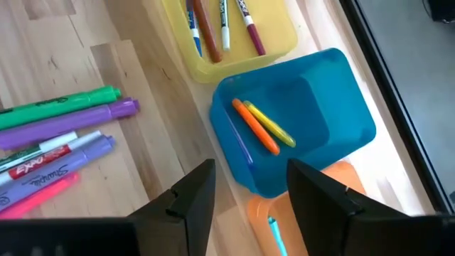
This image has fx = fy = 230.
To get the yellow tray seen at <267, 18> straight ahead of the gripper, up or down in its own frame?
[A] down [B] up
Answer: [B]
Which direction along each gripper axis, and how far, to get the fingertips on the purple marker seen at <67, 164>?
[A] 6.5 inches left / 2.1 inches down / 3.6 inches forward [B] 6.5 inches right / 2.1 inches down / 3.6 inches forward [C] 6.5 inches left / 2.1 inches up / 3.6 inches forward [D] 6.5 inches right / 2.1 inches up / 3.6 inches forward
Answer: [A]
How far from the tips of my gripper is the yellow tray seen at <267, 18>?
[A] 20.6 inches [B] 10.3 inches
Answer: [B]
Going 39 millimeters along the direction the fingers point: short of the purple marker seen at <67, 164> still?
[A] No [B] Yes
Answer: [B]
